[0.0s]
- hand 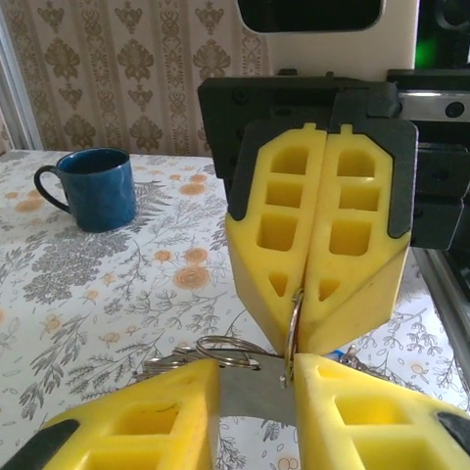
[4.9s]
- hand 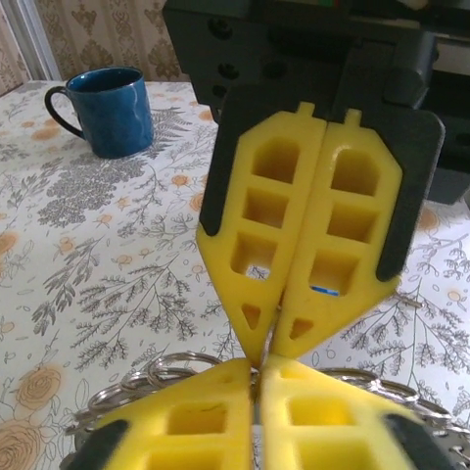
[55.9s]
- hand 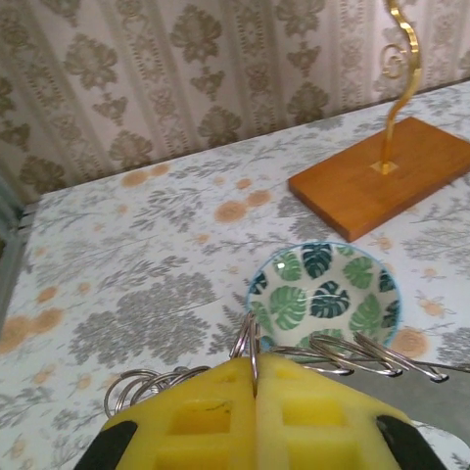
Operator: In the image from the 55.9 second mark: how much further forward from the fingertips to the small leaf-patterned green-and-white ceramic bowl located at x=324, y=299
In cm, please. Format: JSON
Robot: {"value_cm": 22.8}
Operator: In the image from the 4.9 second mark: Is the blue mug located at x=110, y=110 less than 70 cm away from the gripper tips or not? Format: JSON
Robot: {"value": true}
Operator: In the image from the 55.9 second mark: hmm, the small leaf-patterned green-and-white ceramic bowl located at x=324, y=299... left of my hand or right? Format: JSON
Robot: {"value": "right"}
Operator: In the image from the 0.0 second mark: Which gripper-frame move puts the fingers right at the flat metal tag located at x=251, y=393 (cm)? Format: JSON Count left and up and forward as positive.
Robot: {"left_cm": 0.1, "up_cm": -1.4, "forward_cm": 0.7}
